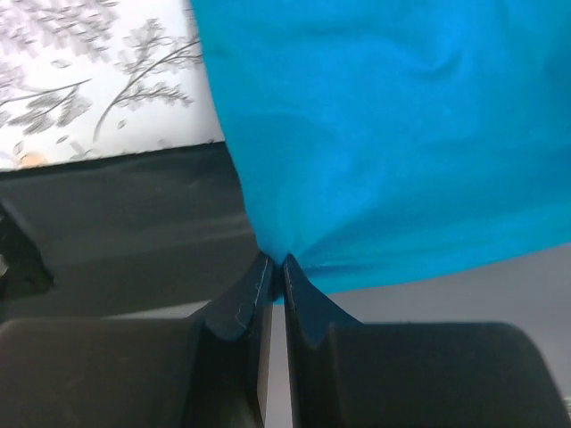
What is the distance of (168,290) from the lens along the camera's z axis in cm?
24.8

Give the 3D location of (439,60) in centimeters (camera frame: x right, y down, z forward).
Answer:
(7.5, -7.4, 16.2)

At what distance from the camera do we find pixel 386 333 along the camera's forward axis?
0.107ft

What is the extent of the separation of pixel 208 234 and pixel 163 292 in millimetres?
64

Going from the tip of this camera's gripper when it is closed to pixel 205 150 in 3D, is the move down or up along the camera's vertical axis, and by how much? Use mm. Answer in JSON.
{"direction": "up", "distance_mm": 53}

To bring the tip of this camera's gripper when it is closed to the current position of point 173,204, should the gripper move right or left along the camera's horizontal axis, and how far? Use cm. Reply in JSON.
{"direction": "left", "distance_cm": 6.0}

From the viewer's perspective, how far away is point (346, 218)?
0.183 m

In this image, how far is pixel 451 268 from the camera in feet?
0.719

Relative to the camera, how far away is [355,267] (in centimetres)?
19.7

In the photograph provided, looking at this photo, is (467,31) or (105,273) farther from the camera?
(105,273)

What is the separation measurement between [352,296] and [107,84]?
22.7cm

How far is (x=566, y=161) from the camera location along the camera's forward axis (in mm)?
193

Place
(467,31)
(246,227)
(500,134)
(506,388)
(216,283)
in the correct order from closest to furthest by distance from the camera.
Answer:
(506,388) → (467,31) → (500,134) → (246,227) → (216,283)

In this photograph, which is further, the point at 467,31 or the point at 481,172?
the point at 481,172

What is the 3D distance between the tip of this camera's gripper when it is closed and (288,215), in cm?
3.4

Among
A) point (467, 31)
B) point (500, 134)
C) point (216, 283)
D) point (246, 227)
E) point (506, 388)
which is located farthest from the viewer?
point (216, 283)

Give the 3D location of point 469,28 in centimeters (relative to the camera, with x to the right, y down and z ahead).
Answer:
(8.7, -8.6, 15.8)

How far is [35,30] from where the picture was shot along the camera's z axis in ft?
0.460

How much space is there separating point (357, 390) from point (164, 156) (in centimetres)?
17.1

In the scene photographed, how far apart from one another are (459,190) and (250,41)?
13.5 cm

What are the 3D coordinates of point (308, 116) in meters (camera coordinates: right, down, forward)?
(0.014, -0.048, 0.167)

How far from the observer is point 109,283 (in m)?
0.235

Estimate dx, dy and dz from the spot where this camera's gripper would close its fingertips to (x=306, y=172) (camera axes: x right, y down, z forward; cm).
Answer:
(1.5, -4.0, 2.6)

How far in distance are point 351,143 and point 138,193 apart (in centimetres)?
11.9

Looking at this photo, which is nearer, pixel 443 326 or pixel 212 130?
pixel 443 326

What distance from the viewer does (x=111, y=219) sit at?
203 mm

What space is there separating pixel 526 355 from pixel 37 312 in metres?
0.290
